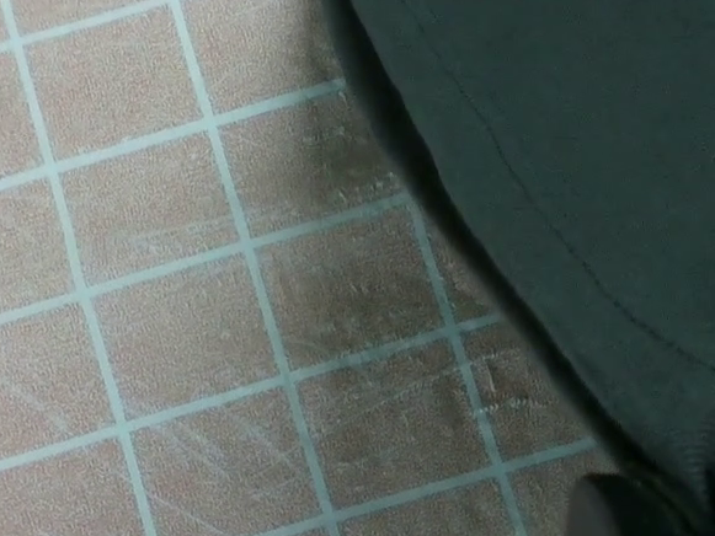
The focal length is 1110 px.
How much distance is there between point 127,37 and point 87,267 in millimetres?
69

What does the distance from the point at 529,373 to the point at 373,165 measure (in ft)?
0.236

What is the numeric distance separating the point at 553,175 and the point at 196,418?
0.120 metres

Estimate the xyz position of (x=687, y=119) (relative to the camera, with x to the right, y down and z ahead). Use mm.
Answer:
(92, -41, 323)

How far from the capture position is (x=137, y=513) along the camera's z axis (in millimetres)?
296

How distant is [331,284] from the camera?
1.016 ft

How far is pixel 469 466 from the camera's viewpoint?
30.3 centimetres

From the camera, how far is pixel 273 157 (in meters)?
0.315

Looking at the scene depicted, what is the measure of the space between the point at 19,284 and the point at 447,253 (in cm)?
12.0

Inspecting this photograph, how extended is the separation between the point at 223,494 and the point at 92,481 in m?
0.036

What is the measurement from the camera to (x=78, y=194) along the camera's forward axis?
311 mm

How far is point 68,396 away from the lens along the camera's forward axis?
30.1 cm

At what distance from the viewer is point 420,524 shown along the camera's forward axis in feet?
0.982

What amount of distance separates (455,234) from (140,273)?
88 millimetres

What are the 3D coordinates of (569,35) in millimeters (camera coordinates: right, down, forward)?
(60, -66, 325)

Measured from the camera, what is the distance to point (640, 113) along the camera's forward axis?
323mm

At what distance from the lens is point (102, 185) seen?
312mm

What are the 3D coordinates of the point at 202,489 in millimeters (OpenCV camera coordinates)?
(-42, 60, 298)
